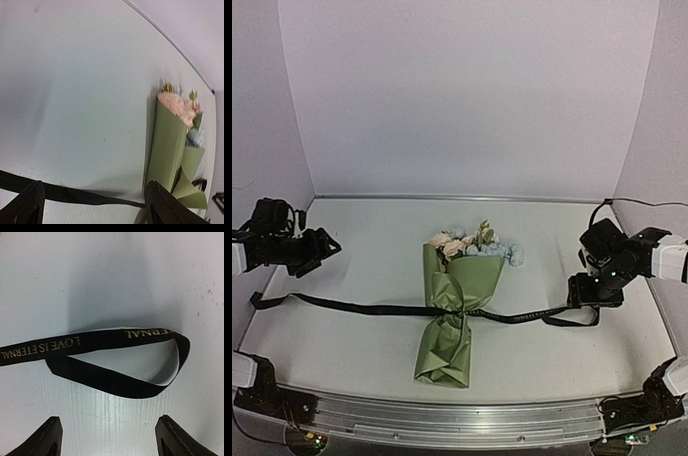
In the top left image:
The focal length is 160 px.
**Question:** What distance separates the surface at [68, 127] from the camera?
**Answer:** 233 millimetres

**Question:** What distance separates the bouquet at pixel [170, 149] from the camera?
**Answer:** 303 millimetres

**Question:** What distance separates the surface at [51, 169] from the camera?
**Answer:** 208 millimetres

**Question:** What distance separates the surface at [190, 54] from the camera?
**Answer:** 612 millimetres

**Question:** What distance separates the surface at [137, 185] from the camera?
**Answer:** 316 millimetres

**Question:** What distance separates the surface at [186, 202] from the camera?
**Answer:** 304 millimetres

